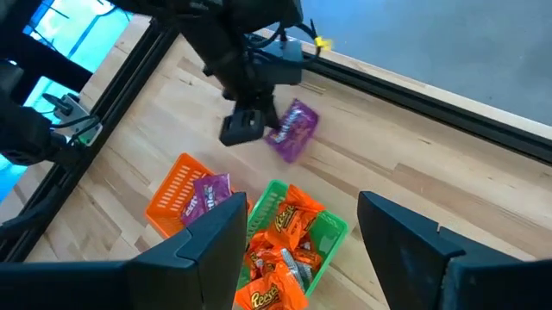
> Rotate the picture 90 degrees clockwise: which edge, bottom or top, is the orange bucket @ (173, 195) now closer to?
Top.
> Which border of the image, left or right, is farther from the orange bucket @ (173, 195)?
Right.
